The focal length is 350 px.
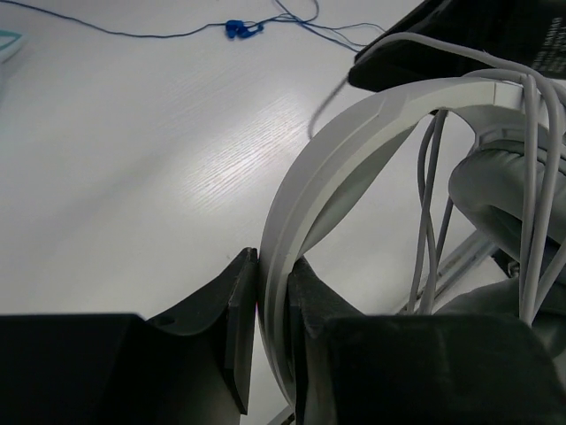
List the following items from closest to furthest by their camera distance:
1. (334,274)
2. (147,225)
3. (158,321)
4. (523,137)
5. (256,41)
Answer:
(158,321) → (523,137) → (147,225) → (334,274) → (256,41)

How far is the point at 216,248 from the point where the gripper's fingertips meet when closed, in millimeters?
307

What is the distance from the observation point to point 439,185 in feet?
1.681

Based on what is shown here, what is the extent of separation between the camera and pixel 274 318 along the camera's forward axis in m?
0.119

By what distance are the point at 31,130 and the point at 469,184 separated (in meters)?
0.495

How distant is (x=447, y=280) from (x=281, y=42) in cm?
42.0

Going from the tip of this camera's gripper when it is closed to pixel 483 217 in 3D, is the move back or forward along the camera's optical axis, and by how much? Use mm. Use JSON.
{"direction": "forward", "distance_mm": 32}

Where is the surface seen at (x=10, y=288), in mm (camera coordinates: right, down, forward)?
(-319, 82, 396)

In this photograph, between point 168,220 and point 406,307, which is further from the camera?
point 406,307

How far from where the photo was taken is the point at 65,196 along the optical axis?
0.424 m

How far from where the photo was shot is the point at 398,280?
47.8cm

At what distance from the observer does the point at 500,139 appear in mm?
146

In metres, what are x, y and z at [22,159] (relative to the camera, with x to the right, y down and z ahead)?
(-0.325, -0.071, 0.422)

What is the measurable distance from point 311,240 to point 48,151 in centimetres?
44.3

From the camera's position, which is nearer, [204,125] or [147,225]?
[147,225]

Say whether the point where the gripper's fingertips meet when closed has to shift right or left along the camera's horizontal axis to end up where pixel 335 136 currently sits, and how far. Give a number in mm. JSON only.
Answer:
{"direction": "right", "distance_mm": 23}

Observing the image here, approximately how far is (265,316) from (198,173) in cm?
36.5

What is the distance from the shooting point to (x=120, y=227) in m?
0.429

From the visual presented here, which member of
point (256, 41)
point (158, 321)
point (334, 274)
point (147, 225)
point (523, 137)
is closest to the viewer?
point (158, 321)

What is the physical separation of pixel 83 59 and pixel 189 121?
16.2 cm

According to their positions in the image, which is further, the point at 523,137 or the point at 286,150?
the point at 286,150

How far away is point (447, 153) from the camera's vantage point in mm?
525

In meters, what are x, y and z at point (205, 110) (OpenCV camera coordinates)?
(-0.110, -0.147, 0.474)

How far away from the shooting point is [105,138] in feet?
1.457

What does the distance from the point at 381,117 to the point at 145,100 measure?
43.1 centimetres

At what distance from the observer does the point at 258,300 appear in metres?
0.127

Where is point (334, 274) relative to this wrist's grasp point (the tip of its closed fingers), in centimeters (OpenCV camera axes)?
(7.2, 5.9, 31.5)
